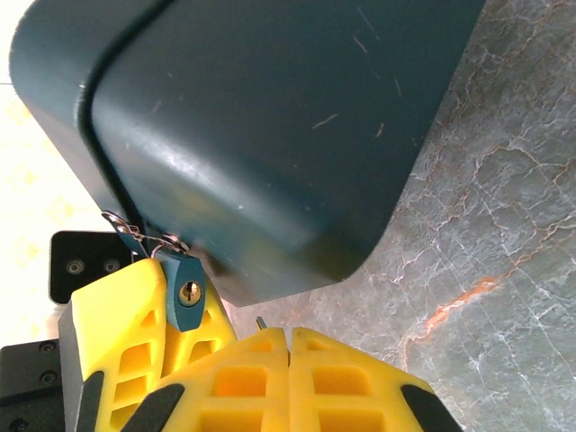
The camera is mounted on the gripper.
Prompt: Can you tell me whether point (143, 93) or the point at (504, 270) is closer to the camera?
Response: point (143, 93)

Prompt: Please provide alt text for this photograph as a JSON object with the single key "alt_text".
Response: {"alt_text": "Yellow gripper fingers beside a small blue padlock and a dark, scuffed case on a grey veined surface."}

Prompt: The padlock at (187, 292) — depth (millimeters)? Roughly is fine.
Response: 120mm

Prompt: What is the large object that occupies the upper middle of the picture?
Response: A dark, scuffed case or box

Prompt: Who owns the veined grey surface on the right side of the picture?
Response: The photograph does not show who owns that surface, so I cannot tell.

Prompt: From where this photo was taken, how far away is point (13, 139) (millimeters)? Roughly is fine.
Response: 680mm

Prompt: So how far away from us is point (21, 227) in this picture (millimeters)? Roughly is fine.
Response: 646mm

